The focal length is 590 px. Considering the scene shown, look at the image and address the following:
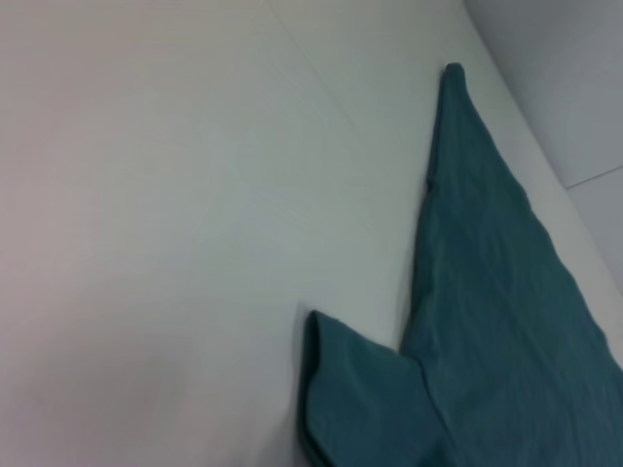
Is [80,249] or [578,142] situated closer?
[80,249]

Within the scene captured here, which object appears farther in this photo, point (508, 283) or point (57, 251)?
point (508, 283)

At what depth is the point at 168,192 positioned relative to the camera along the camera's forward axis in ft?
0.672

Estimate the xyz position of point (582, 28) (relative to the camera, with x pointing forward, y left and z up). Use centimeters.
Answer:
(82.8, -38.3, 29.0)

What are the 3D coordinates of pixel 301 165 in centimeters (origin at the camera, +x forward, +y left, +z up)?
(29.0, 0.2, 3.5)

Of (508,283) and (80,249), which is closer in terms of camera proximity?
(80,249)

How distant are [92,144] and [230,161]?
67 mm

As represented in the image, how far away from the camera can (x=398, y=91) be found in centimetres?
46.1

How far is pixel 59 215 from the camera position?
16.5 centimetres

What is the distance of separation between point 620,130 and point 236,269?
87.3cm

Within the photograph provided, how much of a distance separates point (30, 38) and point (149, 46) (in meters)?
0.053

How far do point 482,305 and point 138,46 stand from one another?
0.306 m

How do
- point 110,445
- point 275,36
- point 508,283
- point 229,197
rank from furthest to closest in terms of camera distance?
point 508,283
point 275,36
point 229,197
point 110,445

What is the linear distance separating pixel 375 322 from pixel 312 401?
0.076m

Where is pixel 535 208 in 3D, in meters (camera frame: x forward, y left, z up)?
(0.732, -0.282, 0.036)

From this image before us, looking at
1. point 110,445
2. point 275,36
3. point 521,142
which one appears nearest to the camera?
point 110,445

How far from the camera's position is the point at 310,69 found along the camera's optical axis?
34.2 cm

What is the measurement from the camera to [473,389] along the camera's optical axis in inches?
14.04

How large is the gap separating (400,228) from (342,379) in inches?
5.52

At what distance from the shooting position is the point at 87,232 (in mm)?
171

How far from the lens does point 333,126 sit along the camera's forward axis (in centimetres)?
33.8

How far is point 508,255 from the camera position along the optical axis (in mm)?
538

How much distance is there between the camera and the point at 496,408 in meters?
0.377
